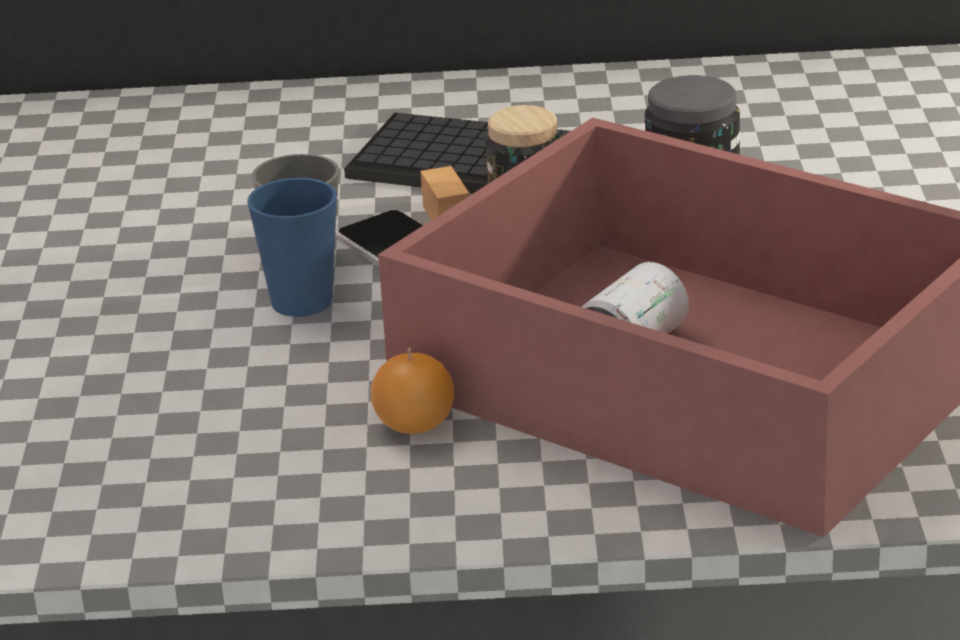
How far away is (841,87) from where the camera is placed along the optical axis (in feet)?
7.812

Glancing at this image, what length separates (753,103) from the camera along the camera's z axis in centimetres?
235.7

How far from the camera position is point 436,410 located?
5.963ft

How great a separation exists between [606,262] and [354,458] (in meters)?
0.364

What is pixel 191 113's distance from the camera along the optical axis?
240.2 cm

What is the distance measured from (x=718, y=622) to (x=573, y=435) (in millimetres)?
884

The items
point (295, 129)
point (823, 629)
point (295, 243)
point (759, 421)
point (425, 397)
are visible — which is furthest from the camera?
point (823, 629)

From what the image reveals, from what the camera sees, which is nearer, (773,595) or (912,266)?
(912,266)

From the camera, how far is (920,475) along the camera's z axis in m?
1.760

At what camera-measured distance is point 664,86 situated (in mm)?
2069

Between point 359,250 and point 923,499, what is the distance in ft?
1.988

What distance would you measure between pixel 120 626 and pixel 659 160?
3.262 feet

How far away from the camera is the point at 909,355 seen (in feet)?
5.697

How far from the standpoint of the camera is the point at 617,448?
5.851 feet

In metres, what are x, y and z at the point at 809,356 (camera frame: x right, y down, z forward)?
(0.267, 0.030, 1.913)

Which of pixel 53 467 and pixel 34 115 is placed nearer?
pixel 53 467

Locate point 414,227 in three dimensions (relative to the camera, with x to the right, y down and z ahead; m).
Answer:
(-0.059, -0.084, 2.136)
